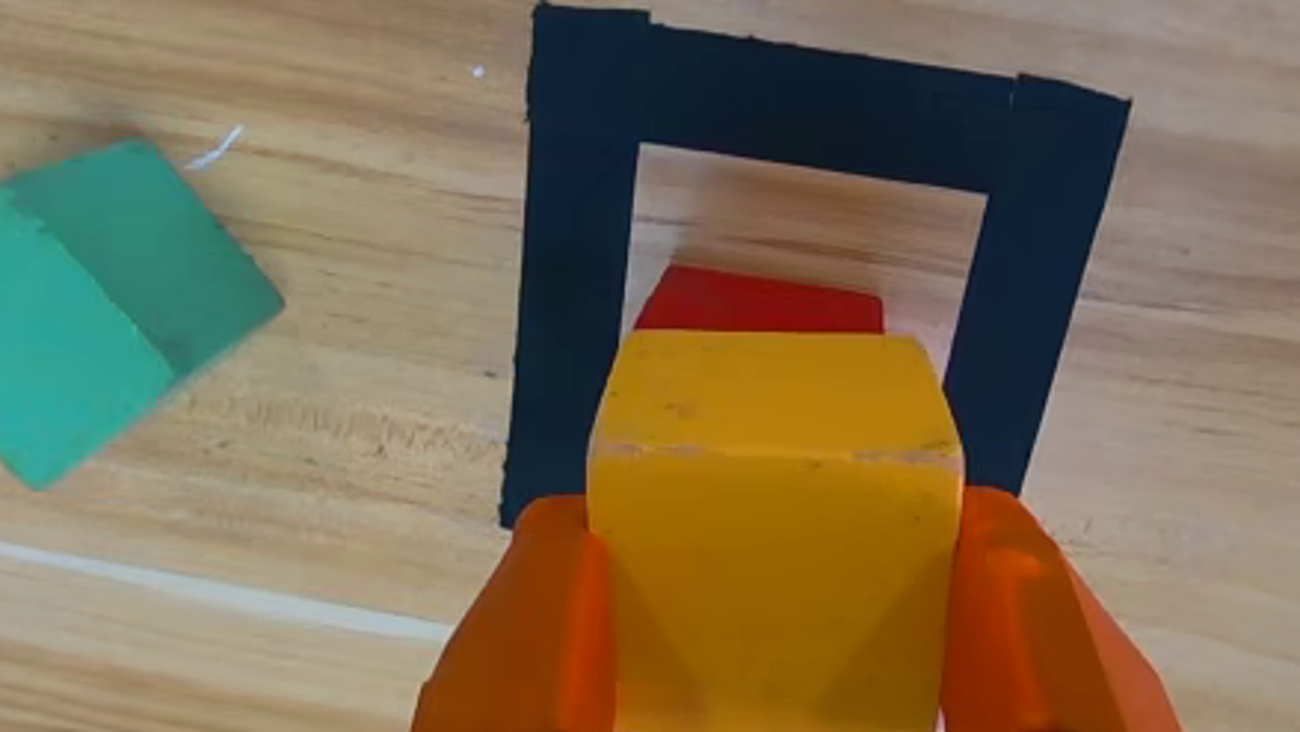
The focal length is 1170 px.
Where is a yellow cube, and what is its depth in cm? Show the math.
Pixel: (774, 472)
Edge pixels: (597, 535), (953, 543)
Apparent size = √((953 − 597)² + (543 − 535)²) = 356 px
Real size ≈ 3.9 cm
Distance = focal length × real size / apparent size = 1170 × 3.9 / 356 = 12.8 cm
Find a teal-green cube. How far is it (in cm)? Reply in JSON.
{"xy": [84, 283], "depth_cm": 18.4}
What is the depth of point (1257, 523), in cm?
22.5
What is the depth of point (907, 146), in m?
0.201
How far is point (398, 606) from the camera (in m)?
0.253
